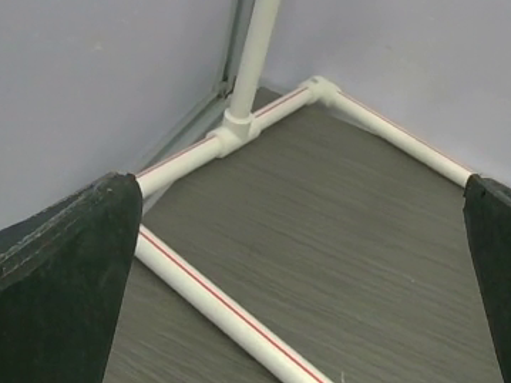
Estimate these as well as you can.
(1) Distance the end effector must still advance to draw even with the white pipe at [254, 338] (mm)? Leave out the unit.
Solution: 78
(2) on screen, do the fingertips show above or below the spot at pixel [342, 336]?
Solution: above
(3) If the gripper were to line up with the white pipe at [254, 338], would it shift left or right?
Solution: left
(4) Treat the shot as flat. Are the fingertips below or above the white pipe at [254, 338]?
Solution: above
